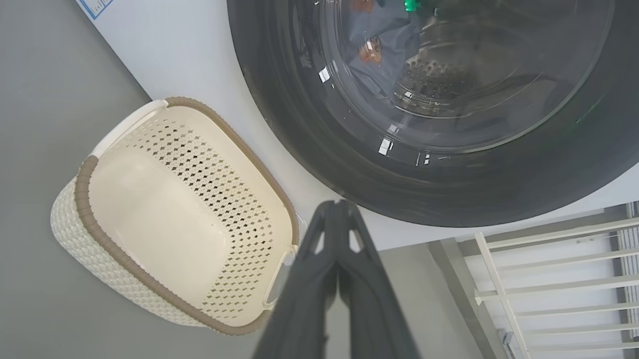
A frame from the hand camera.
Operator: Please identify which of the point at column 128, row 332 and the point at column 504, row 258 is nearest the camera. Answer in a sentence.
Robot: Pretty sure it's the point at column 128, row 332.
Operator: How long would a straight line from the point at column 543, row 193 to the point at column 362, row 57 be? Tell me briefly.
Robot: 10.6 inches
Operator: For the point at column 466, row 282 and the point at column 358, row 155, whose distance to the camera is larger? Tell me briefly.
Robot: The point at column 466, row 282, I'd say.
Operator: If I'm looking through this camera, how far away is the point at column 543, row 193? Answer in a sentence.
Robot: Its depth is about 13.4 inches.
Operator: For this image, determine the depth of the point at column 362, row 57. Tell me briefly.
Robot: 16.1 inches or so.
